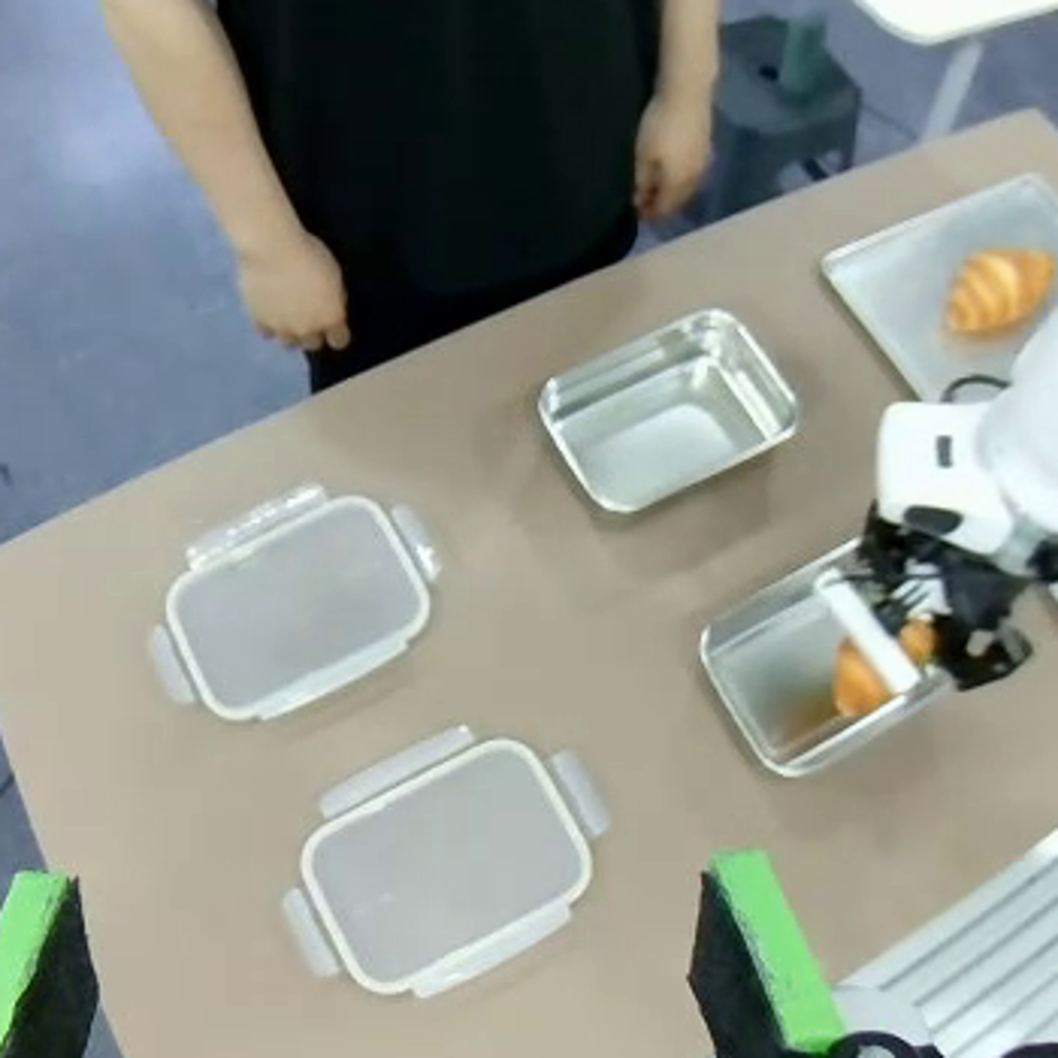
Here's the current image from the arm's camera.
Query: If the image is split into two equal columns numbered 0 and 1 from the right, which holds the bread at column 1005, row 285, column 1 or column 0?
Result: column 0
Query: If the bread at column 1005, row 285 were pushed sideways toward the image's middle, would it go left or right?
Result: left
